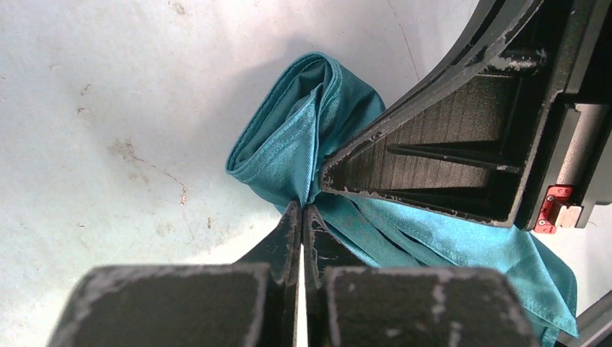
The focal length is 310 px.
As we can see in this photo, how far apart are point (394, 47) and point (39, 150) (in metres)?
0.189

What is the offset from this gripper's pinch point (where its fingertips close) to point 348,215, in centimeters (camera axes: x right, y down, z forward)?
(2.5, 0.5, 2.7)

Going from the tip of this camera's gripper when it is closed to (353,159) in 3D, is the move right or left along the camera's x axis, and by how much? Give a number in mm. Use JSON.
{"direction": "right", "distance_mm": 22}

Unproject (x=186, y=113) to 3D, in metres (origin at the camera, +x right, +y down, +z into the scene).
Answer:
(-0.059, -0.030, 0.150)

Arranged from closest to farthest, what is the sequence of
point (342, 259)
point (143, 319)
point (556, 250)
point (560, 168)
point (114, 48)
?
point (143, 319)
point (342, 259)
point (560, 168)
point (114, 48)
point (556, 250)

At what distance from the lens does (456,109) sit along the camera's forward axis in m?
0.121

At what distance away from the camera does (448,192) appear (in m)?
0.134

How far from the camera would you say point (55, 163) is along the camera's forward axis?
134mm

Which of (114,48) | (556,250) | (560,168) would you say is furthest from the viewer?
(556,250)

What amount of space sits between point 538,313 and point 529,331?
0.244 meters

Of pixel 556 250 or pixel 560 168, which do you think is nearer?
pixel 560 168

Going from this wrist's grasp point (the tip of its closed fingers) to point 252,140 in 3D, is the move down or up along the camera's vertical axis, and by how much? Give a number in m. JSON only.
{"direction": "up", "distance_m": 0.035}

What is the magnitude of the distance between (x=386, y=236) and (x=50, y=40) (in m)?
0.189

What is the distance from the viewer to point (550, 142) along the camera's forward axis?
10.7cm

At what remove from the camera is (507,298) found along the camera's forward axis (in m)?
0.031

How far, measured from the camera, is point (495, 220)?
0.403 ft

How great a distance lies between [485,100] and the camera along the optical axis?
11.8 centimetres

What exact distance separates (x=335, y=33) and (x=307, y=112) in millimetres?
65

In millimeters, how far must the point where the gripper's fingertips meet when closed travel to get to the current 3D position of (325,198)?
22

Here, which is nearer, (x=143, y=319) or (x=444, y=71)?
(x=143, y=319)

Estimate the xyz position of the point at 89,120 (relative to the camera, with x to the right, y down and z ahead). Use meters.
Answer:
(-0.097, -0.024, 0.137)

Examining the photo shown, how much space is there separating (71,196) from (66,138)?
0.085ft

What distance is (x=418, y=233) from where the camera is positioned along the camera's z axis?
0.619ft

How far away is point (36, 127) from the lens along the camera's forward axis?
0.427 ft

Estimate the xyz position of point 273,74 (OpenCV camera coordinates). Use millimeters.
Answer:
(-18, -53, 163)

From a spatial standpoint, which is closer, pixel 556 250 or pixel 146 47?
pixel 146 47

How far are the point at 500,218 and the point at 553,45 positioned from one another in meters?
0.064
